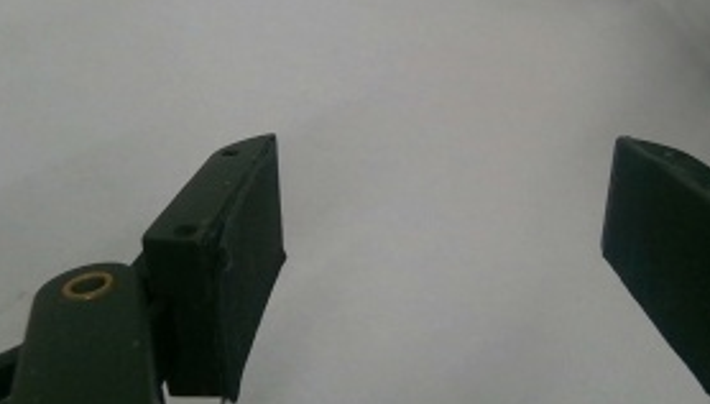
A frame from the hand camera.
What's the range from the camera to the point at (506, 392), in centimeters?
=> 18.1 cm
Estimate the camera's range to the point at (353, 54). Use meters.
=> 0.215 m
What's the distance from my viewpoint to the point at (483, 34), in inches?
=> 9.8 in
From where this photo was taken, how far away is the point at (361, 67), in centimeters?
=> 21.4 cm
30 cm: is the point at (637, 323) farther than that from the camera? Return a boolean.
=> false
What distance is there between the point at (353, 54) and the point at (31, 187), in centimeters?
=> 11.9 cm
